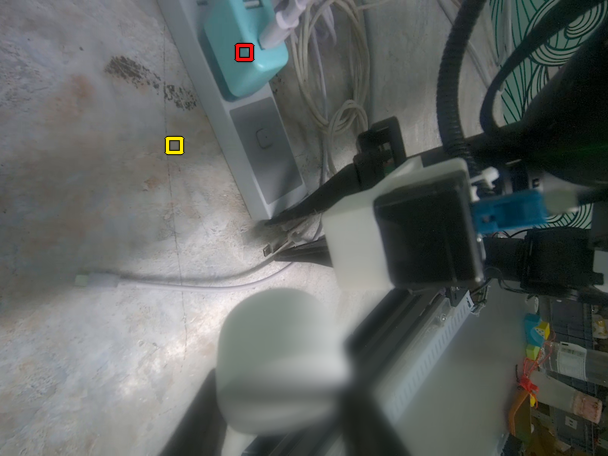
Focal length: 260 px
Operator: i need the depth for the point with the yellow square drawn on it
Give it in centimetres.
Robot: 17.5
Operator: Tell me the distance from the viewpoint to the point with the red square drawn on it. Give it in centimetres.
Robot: 13.3
